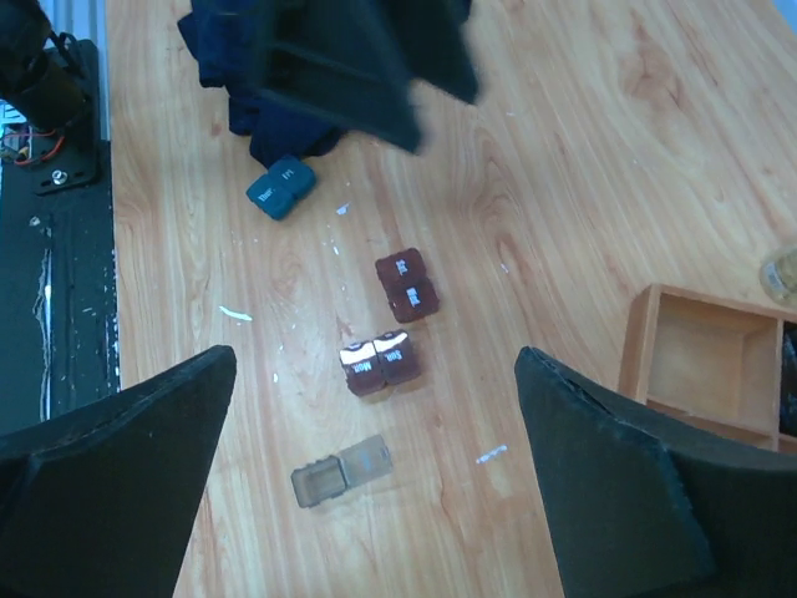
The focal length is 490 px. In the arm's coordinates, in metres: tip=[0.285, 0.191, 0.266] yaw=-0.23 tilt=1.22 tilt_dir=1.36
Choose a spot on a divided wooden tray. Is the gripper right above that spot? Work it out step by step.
Divided wooden tray: at (701, 354)
Spot straight below the gripper: (410, 429)
Gap right in the image ≈ 0.234 m
Gap up in the image ≈ 0.055 m
Image right, in the arm's axes = (cos(yaw), sin(yaw)) = (cos(-0.23), sin(-0.23)) = (0.974, -0.228)
Image up, in the arm's axes = (-sin(yaw), cos(yaw)) = (0.228, 0.974)
Move = gap right × image right + gap up × image up = 0.234 × (0.974, -0.228) + 0.055 × (0.228, 0.974) = (0.240, 0.000) m
New position = tip + move = (0.285, 0.191) + (0.240, 0.000) = (0.525, 0.191) m
Length of the move = √(0.240² + 0.000²) = 0.240 m
Lined up (within 0.02 m)? 0.240 ≥ 0.02, so no
